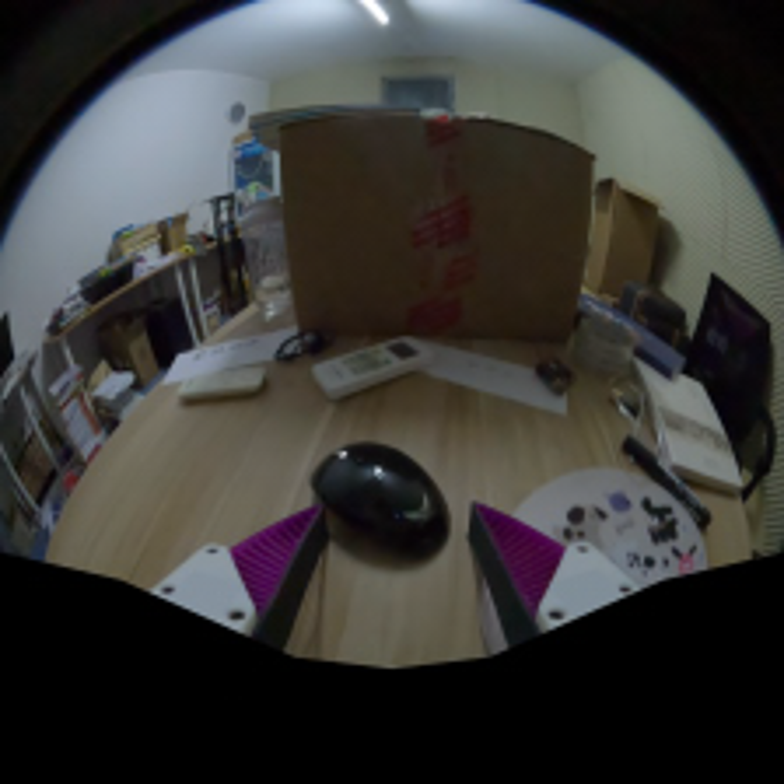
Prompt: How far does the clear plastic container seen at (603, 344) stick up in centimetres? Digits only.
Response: 5

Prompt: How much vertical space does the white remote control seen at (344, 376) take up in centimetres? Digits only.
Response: 2

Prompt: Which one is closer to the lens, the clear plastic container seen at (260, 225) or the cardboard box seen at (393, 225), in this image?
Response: cardboard box

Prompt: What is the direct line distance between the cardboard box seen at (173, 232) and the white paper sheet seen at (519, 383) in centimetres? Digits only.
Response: 261

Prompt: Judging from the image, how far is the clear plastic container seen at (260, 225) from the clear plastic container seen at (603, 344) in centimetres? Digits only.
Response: 55

